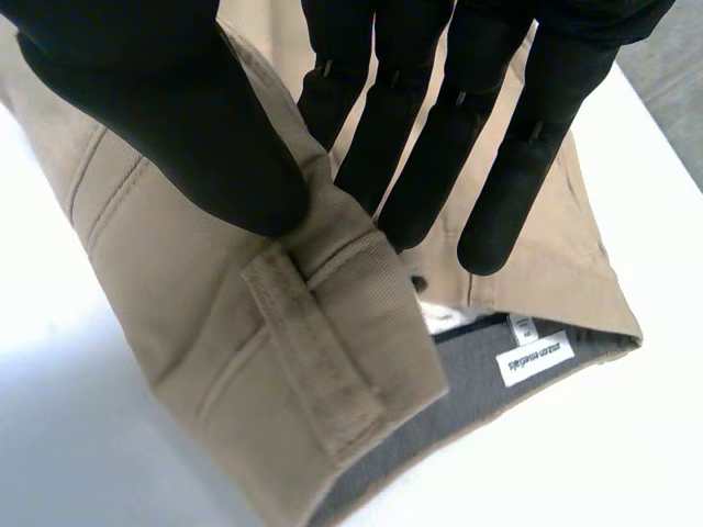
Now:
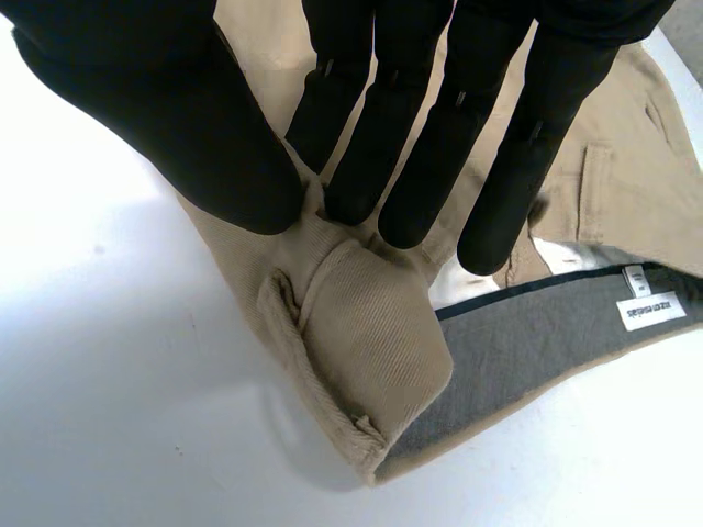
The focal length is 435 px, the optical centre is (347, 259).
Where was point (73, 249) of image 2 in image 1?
[27, 328]
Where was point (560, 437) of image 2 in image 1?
[490, 463]
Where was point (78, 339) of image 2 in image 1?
[34, 414]
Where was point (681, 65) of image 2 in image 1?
[624, 82]
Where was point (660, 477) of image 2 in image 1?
[581, 489]
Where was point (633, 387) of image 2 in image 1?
[560, 408]
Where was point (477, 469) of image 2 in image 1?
[410, 500]
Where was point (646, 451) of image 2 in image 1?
[569, 467]
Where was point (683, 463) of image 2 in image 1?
[603, 474]
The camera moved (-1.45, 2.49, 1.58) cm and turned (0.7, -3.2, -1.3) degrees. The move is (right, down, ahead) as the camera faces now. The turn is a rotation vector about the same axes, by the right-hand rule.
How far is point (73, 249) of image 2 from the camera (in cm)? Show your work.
In image 1: (27, 328)
Lens distortion: small
Without the rotation = (27, 328) rotated by (-0.7, 3.2, 1.3) degrees = (61, 324)
Shift in y = 324 - 249 = 75 px
Pixels from centre = 324 - 259 = 65 px
Depth = (focal length * move down - pixels from centre * move ahead) / shift = (435 * 2.49 - 65 * 1.58) / 75 = (1083.15 - 102.7) / 75 = 980.45 / 75 = 13.1 cm
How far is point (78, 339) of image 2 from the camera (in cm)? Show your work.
In image 1: (34, 414)
Lens distortion: small
Without the rotation = (34, 414) rotated by (-0.7, 3.2, 1.3) degrees = (65, 407)
Shift in y = 407 - 339 = 68 px
Pixels from centre = 407 - 259 = 148 px
Depth = (focal length * move down - pixels from centre * move ahead) / shift = (435 * 2.49 - 148 * 1.58) / 68 = (1083.15 - 233.84) / 68 = 849.31 / 68 = 12.5 cm
